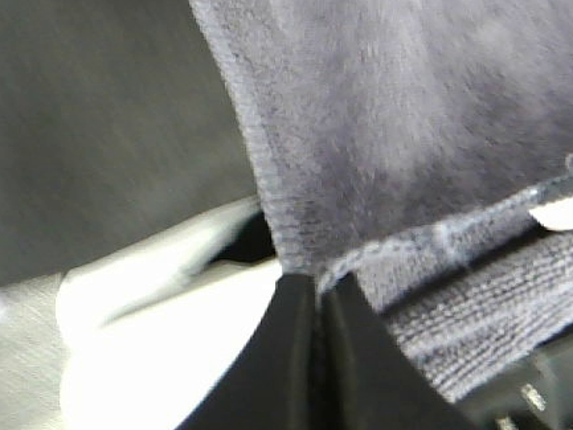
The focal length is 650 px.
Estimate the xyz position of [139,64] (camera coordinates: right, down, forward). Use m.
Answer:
(-0.067, -0.069, 0.297)

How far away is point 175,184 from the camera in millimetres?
320

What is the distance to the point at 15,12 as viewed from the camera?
10.87 inches

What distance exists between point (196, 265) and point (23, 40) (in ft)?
0.441

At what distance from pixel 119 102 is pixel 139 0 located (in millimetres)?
47

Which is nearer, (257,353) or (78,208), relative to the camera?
(257,353)

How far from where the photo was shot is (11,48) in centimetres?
27.9

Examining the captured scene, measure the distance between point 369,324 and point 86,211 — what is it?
23.8cm

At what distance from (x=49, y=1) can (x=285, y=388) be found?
0.815 feet

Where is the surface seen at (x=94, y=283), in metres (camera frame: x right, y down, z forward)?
(-0.092, 0.033, 0.325)

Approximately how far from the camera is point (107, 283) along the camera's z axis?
0.327 metres

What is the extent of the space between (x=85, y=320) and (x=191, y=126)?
10.8 centimetres

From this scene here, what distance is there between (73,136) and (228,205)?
0.081 m

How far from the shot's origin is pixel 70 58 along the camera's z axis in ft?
0.945

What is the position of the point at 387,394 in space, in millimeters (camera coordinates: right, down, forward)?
(12, 21, 80)

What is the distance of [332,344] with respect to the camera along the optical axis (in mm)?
94

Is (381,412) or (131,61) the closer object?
(381,412)

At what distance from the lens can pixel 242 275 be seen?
1.155ft

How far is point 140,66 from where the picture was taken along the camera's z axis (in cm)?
29.8

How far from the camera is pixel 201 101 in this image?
312 millimetres

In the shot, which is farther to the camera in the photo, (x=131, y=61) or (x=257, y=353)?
(x=131, y=61)
